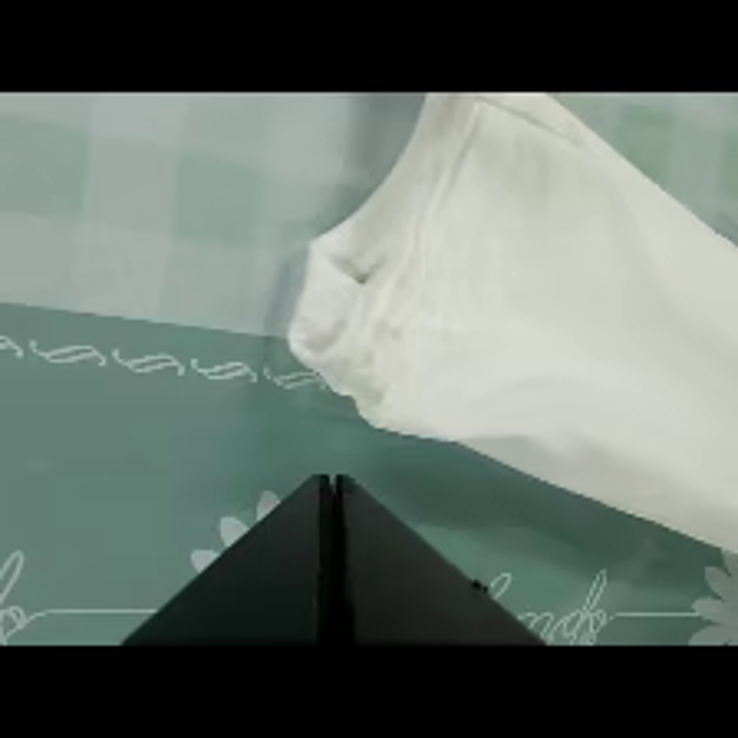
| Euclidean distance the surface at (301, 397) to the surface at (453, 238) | 11 centimeters |
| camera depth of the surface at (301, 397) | 38 centimeters |
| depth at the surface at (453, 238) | 41 centimeters |
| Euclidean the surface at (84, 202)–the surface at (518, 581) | 29 centimeters |
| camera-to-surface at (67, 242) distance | 34 centimeters |
